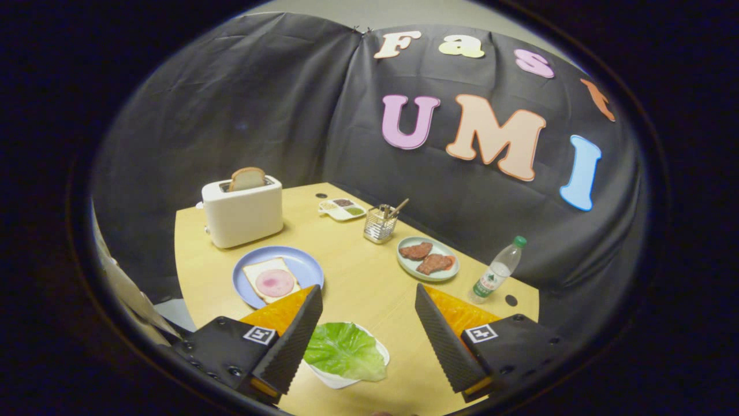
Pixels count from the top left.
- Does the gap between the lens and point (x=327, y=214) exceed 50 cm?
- Yes
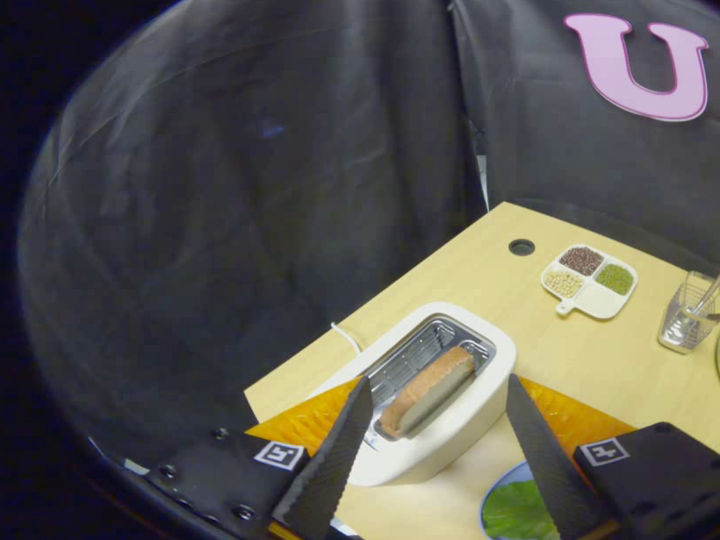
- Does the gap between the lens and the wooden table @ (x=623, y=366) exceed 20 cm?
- Yes
